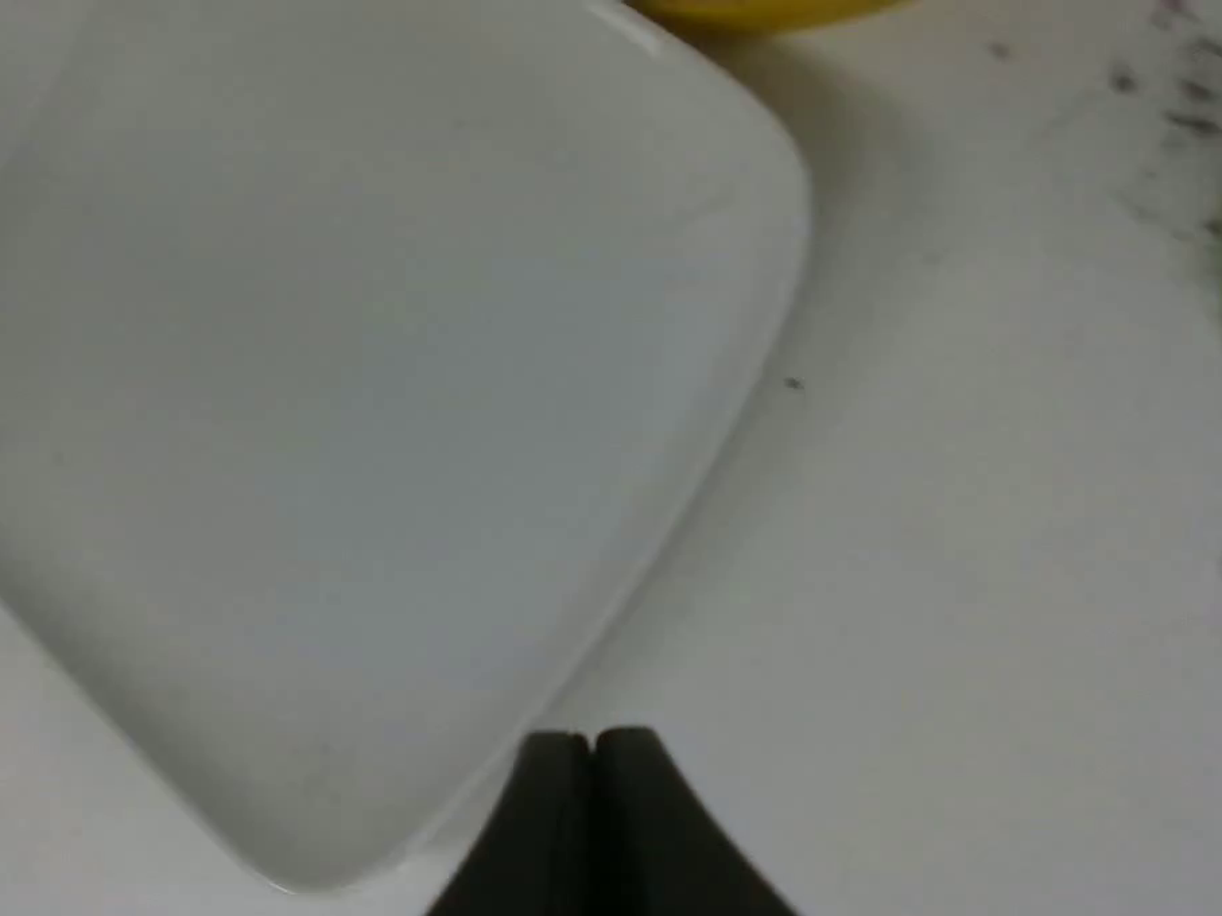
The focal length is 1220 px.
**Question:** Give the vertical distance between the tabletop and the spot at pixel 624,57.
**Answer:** ~17 millimetres

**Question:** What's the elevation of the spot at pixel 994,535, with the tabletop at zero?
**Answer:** ~0 millimetres

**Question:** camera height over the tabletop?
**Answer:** ~296 millimetres

